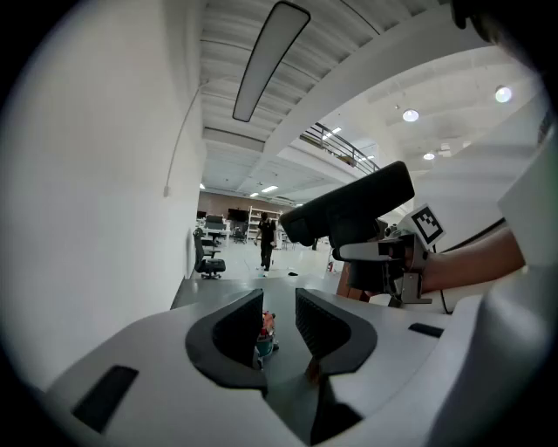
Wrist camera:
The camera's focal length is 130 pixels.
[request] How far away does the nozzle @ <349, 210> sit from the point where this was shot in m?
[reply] 0.19 m.
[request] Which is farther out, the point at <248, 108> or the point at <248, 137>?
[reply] The point at <248, 137>.
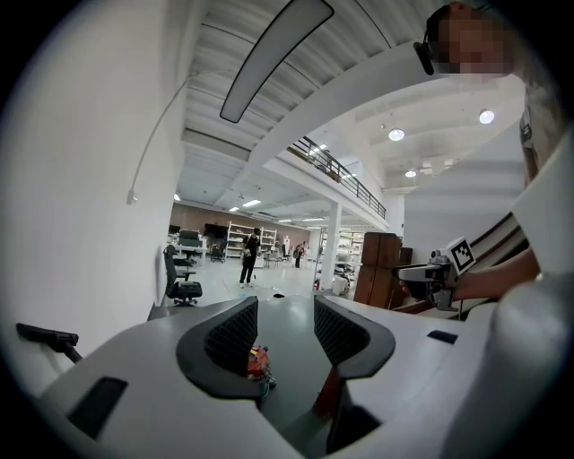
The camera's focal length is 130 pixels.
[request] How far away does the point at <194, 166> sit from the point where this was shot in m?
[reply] 2.65 m.
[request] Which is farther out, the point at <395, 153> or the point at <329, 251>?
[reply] The point at <395, 153>.
